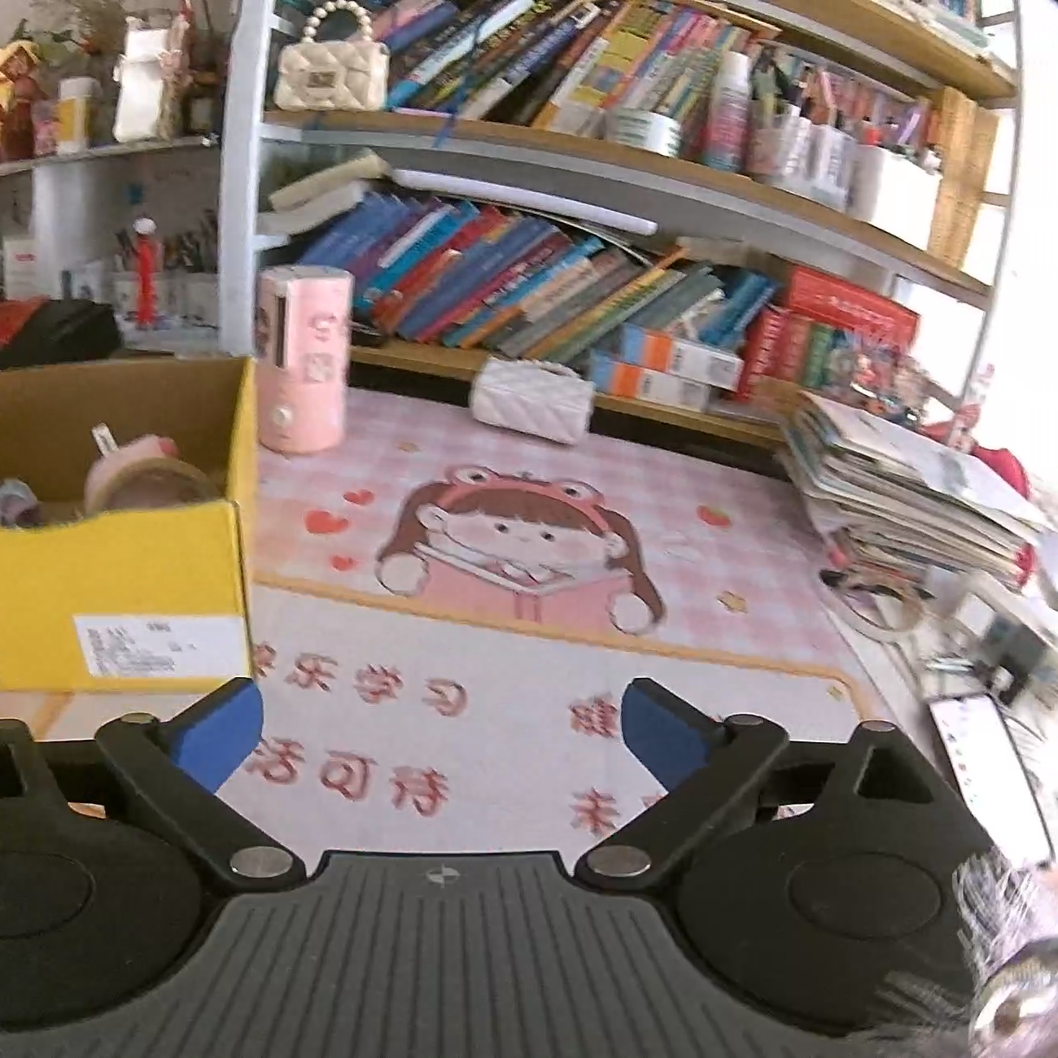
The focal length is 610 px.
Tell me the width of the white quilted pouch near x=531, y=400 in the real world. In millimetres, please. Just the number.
126
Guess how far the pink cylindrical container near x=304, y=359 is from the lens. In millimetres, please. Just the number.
491
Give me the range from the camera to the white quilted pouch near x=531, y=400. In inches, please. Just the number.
23.5
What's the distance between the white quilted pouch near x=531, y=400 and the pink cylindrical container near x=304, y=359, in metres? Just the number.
0.232
